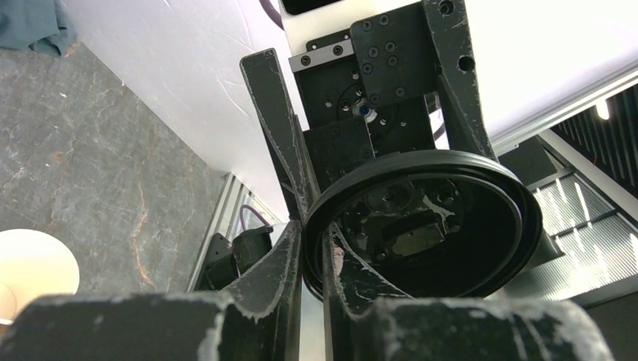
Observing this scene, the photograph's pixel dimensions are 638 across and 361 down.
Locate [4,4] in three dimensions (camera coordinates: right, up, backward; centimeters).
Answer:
(-42.4, 23.8, -47.1)

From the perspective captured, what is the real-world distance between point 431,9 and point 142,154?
593 mm

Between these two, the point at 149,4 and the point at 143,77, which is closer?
the point at 149,4

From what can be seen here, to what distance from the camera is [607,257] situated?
3347 mm

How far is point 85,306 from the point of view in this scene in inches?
1.27

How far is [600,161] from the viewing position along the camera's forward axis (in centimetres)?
351.0

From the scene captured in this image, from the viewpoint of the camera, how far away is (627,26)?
0.683 m

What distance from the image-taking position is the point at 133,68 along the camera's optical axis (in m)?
0.713

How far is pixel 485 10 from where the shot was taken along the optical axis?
2.172 ft

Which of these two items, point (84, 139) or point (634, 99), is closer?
point (84, 139)

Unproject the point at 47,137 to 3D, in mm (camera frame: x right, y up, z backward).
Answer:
(-385, 61, -492)

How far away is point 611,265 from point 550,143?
1.408m

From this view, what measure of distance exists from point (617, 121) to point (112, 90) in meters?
3.932

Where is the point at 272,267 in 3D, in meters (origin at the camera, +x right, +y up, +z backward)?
(-0.012, -0.023, -0.092)

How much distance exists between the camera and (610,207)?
3517mm

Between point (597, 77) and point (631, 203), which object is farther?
point (631, 203)

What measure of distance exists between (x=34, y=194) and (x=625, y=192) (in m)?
4.372

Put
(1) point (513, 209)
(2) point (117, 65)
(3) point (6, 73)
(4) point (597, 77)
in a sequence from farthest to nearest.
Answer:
(4) point (597, 77) > (2) point (117, 65) > (3) point (6, 73) > (1) point (513, 209)

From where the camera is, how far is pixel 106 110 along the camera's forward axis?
0.615 m

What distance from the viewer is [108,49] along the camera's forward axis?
0.690m

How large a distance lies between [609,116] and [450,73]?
157.42 inches

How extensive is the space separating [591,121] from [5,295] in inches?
171.23

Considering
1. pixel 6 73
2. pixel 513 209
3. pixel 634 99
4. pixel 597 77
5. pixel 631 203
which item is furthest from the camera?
pixel 631 203
